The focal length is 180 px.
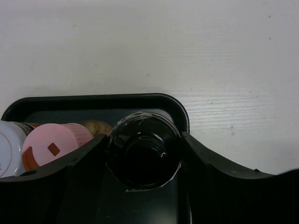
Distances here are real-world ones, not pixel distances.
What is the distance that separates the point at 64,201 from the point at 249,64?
26.4 cm

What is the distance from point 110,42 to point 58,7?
100 millimetres

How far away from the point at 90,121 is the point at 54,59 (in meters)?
0.110

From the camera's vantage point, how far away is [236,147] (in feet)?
0.779

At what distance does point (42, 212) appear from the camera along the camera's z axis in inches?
2.49

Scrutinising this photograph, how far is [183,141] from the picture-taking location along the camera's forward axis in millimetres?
133

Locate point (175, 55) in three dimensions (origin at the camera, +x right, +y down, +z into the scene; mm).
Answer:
(35, -80, 254)

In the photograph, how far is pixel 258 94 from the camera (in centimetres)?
24.3

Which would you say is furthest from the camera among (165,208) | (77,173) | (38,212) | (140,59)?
(140,59)

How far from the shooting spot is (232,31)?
25.4 centimetres

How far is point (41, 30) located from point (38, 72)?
64mm

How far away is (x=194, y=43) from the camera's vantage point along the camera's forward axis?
0.836 feet

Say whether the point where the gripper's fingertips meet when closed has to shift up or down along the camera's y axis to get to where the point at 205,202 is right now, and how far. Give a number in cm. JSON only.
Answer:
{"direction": "down", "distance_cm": 2.2}

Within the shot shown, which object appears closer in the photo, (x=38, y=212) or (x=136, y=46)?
(x=38, y=212)

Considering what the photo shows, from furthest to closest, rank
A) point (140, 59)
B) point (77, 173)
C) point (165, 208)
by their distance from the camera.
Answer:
point (140, 59)
point (165, 208)
point (77, 173)

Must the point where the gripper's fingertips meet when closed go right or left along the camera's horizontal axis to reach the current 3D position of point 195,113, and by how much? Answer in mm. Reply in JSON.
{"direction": "right", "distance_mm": 64}

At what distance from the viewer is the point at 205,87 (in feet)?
0.813

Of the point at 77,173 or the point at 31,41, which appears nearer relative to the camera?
the point at 77,173

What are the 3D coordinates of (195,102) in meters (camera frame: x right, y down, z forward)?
(0.060, -0.015, 0.246)

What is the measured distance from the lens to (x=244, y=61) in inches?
9.79

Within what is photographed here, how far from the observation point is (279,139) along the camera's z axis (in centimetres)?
23.6

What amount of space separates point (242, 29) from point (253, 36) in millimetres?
19

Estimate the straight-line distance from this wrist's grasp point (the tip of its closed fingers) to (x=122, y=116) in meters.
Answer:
0.106

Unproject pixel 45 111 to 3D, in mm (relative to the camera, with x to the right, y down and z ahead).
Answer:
(-146, -3, 254)

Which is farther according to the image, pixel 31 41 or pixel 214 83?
pixel 31 41

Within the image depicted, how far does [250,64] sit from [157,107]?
0.140 m

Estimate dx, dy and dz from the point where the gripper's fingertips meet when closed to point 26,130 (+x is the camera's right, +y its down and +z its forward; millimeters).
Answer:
(-112, -4, 22)
